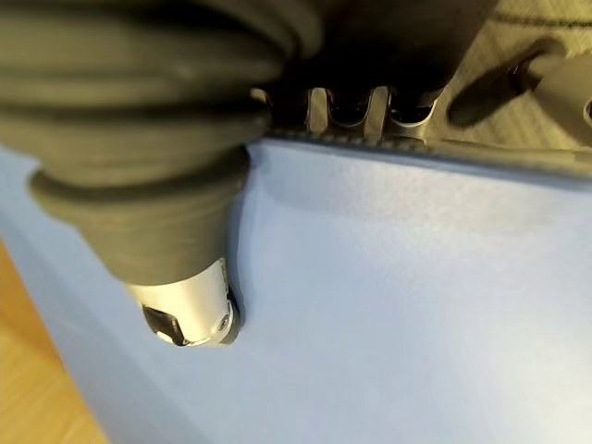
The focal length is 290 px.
depth of the point at x=86, y=324: 0.172 m
estimated depth of the point at x=356, y=345: 0.089 m
the point at x=264, y=299 depth: 0.094 m
